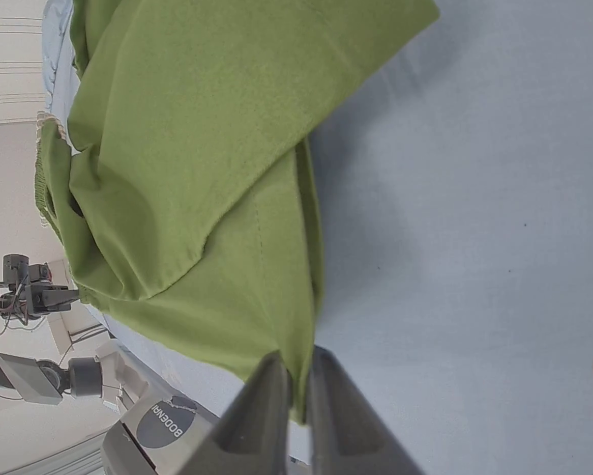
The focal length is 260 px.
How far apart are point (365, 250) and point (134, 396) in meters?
0.45

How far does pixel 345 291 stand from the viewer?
0.313 feet

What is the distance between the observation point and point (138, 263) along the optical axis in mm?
162

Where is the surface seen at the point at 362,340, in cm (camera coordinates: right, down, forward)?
(2.5, 3.9, 9.5)

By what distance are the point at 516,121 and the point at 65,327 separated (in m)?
3.79

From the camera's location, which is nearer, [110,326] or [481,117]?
[481,117]

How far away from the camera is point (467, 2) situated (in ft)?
0.16

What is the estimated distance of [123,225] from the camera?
15.9 cm

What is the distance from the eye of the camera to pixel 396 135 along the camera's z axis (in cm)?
7.2

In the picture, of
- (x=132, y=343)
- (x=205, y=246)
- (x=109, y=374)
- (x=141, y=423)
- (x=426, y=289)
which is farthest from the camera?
(x=109, y=374)

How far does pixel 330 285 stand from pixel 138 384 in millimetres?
411

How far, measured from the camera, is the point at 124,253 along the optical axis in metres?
0.16

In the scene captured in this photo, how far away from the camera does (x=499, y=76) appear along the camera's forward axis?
51mm

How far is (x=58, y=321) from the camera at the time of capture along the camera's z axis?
2315 mm

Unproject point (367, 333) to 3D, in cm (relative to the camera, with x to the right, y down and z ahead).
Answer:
(2.6, 3.5, 9.3)

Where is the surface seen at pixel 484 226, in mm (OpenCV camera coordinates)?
(51, -2, 63)

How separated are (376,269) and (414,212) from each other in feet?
0.07

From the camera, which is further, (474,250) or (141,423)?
(141,423)

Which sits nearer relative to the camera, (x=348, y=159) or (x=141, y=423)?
(x=348, y=159)

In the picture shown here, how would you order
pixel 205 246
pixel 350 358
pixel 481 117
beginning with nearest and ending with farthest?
pixel 481 117 → pixel 350 358 → pixel 205 246

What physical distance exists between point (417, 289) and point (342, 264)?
27 mm

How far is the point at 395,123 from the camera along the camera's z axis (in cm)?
7.1

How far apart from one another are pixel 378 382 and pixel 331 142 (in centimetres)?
9.2
